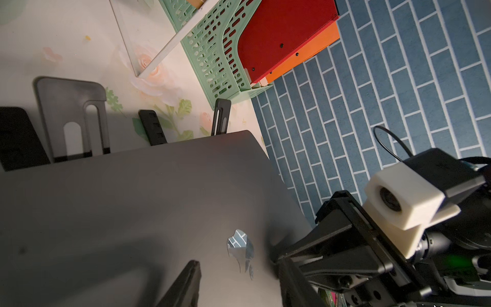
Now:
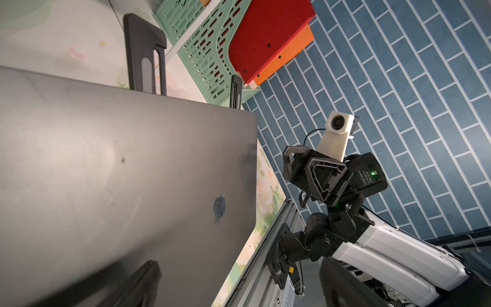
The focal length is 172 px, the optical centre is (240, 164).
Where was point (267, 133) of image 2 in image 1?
[274, 133]
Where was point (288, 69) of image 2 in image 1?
[306, 67]
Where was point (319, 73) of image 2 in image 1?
[339, 77]
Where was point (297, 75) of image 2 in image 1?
[315, 74]
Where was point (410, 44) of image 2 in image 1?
[454, 59]
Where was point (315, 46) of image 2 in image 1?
[340, 44]
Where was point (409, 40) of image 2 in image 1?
[453, 53]
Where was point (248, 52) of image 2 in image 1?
[258, 49]
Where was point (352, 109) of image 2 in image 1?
[368, 123]
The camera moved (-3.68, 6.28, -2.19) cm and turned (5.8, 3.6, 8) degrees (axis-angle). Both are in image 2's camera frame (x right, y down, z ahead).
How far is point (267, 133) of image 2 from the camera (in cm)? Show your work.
Same point in image 1: (274, 133)
Lens distortion: small
Without the rotation = (274, 133) rotated by (-5.8, -3.6, -8) degrees = (259, 147)
Parallax in y = 147 - 133 = 14 px
Pixels from centre = 147 - 164 = -17 px
Depth = (focal length * move down - pixels from centre * move ahead) / parallax = (172 * 6.28 - (-17) * (-2.19)) / 14 = (1080.16 - 37.23) / 14 = 1042.93 / 14 = 74.5 cm
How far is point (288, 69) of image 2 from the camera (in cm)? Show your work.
Same point in image 1: (306, 67)
Lens distortion: small, but non-square pixels can throw off triangulation
Depth by eye: about 68.1 cm
